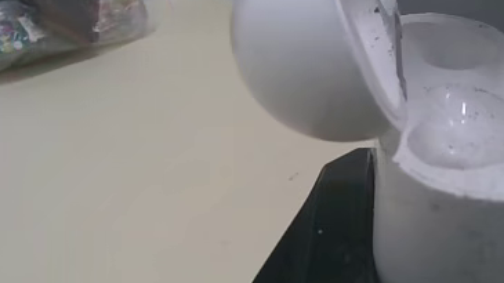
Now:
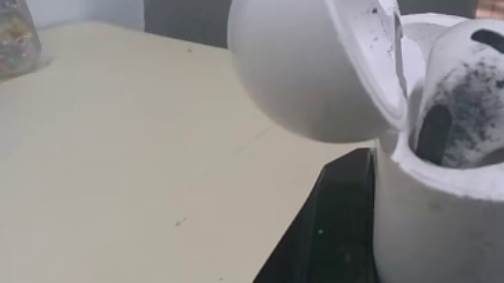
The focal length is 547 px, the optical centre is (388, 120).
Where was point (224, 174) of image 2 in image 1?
hidden
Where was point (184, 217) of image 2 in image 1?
[296, 172]
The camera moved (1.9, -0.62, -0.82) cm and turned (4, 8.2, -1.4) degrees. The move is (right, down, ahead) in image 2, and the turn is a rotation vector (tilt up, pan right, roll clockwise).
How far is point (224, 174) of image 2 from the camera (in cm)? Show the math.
Same point in image 1: hidden, so can't triangulate
Estimated depth ≈ 38.5 cm
